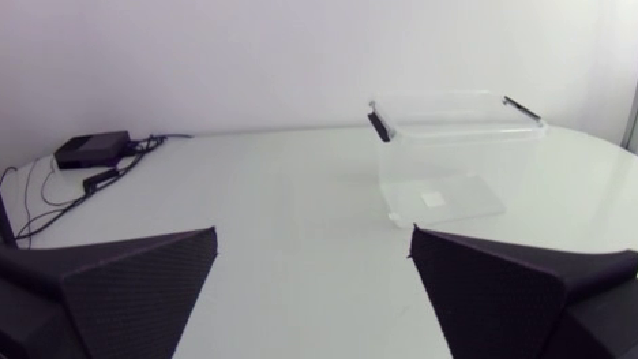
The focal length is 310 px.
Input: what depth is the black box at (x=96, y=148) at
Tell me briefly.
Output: The estimated depth of the black box at (x=96, y=148) from the camera is 68.3 cm.
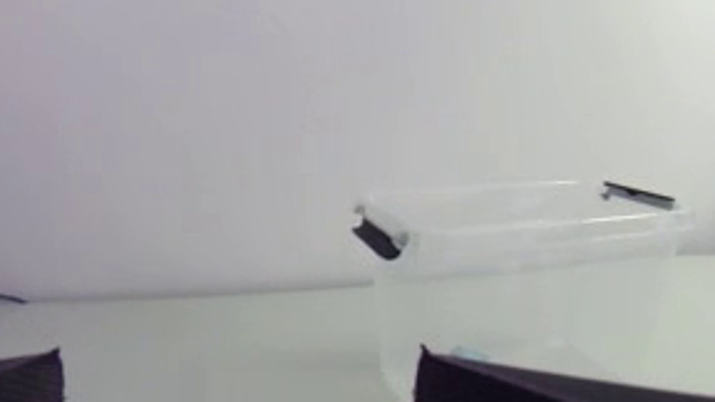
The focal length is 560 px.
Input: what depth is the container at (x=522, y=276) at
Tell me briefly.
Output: The estimated depth of the container at (x=522, y=276) from the camera is 40.0 cm.
